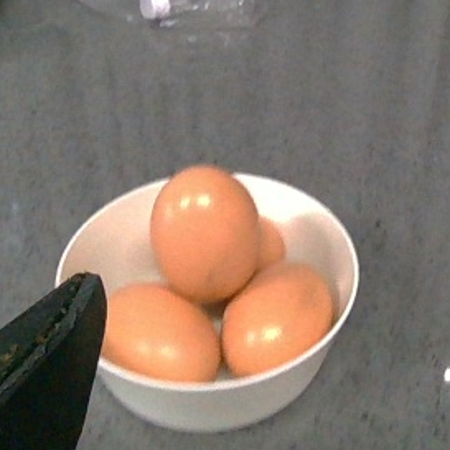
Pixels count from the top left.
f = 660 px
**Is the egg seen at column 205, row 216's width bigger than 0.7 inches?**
yes

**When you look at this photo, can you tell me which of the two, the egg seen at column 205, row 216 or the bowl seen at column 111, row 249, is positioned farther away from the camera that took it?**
the bowl

